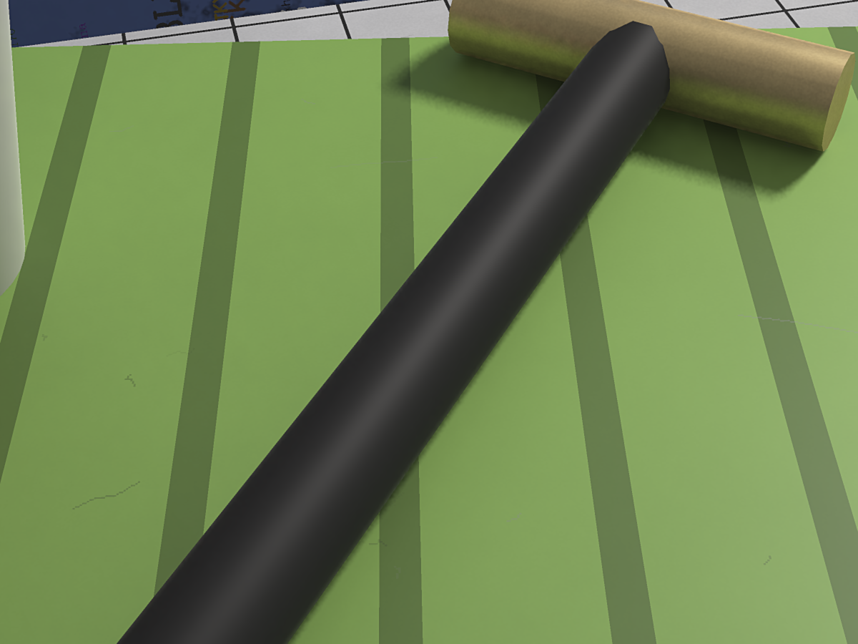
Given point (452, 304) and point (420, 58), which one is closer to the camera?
point (452, 304)

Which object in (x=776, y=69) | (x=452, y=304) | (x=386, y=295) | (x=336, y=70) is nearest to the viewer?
(x=452, y=304)

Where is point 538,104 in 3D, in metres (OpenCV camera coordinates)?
(0.031, -0.061, 0.413)

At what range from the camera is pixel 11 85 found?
33.2 centimetres

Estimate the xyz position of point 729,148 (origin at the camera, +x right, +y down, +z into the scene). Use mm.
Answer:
(82, -47, 396)

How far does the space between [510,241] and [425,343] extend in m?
0.039

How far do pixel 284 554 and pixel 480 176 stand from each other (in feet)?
0.496

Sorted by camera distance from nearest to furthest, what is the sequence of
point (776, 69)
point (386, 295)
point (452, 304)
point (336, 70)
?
point (452, 304) → point (386, 295) → point (776, 69) → point (336, 70)

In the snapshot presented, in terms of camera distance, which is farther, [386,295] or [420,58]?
[420,58]

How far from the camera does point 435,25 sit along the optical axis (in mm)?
446

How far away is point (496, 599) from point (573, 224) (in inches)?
4.06

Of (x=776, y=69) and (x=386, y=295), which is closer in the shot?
(x=386, y=295)

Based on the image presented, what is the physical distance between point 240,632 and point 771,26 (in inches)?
10.71

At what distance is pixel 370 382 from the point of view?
0.297 m

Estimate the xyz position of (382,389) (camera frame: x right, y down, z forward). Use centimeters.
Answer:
(-1.0, 1.4, 29.6)

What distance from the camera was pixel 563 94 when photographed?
375 mm

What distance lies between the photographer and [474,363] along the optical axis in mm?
317

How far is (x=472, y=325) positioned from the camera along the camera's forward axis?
0.316 metres

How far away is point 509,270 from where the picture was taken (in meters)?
0.329

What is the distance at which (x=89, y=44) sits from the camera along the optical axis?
0.441 meters

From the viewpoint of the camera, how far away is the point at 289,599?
0.267 metres

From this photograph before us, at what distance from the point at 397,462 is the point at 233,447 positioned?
0.044m

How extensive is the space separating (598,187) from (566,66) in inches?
2.32
